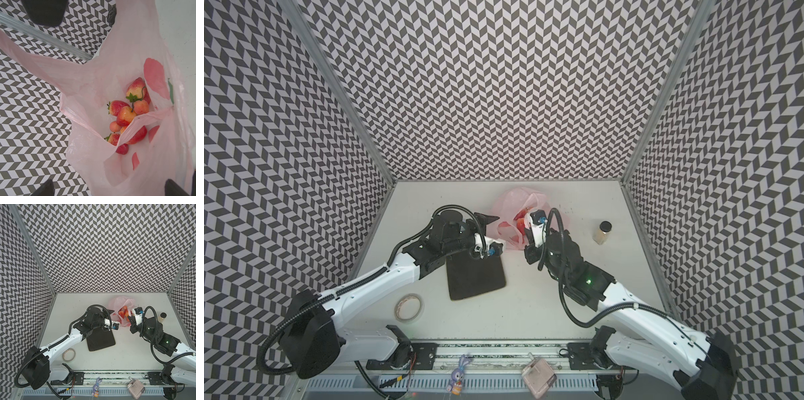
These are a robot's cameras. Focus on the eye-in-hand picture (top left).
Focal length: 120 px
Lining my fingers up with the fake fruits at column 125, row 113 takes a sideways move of 5.8 cm right.
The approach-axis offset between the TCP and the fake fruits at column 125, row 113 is 21.4 cm.
